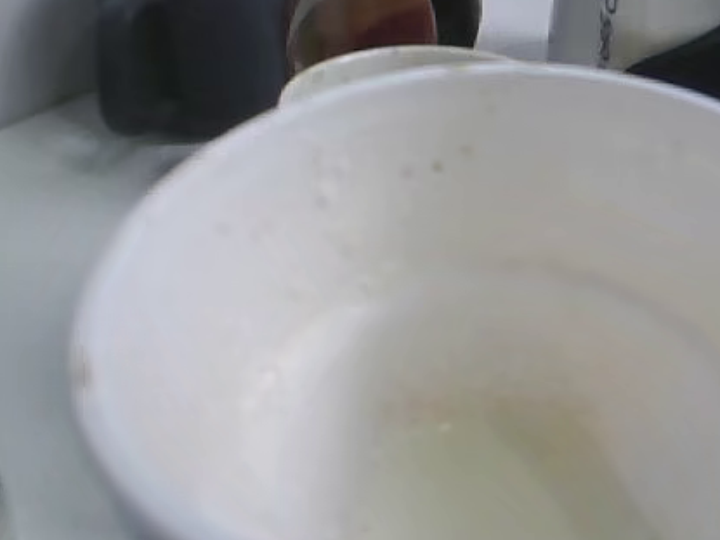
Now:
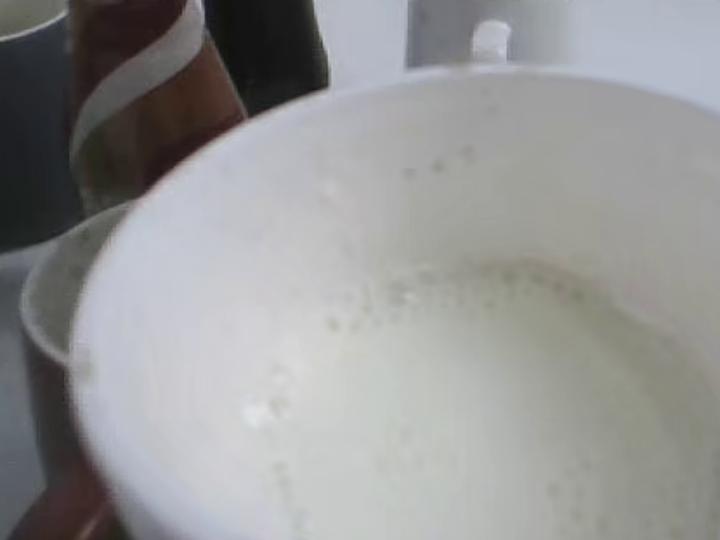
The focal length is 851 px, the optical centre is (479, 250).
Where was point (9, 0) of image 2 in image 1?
out of view
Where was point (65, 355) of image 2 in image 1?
hidden
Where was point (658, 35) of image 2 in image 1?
out of view
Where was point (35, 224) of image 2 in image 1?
[233, 115]
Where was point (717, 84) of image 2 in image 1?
out of view
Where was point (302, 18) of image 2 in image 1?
out of view
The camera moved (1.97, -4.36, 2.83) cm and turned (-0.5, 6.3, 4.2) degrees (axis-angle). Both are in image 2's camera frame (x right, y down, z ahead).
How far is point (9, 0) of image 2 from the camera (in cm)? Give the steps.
In image 1: out of view, so can't triangulate
Depth by eye ≈ 36.4 cm
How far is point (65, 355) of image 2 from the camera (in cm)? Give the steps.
In image 1: hidden, so can't triangulate
Depth by eye ≈ 17.1 cm
